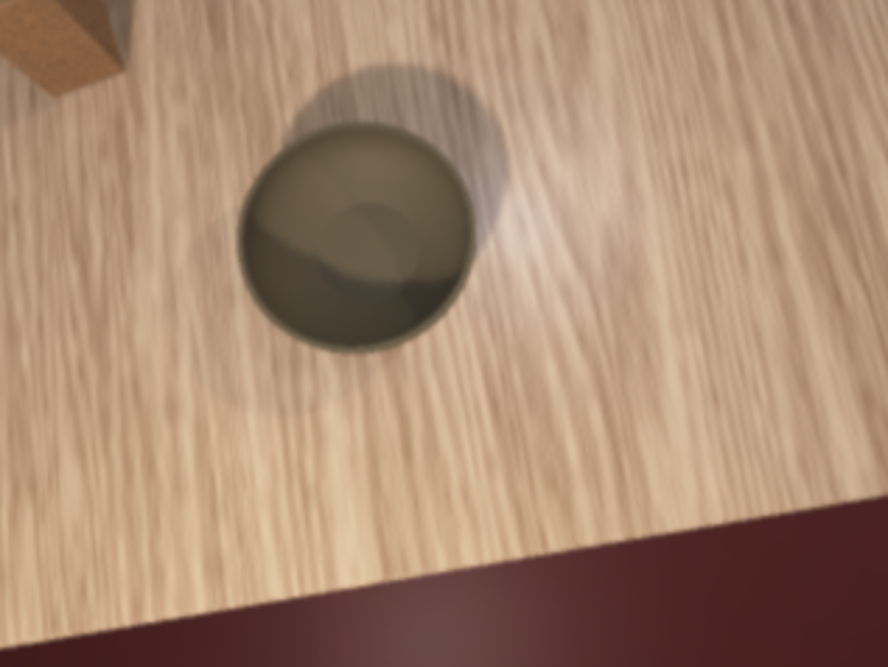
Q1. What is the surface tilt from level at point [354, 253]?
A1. 0 deg.

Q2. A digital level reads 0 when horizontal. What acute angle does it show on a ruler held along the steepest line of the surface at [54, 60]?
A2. 90 deg.

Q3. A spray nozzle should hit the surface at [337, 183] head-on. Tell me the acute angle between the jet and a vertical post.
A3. 32 deg.

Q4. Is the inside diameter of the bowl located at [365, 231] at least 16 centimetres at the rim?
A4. No.

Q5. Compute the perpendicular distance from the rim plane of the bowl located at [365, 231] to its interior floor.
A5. 3 centimetres.

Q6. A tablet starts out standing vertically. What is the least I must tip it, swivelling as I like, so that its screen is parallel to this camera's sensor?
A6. 79 deg.

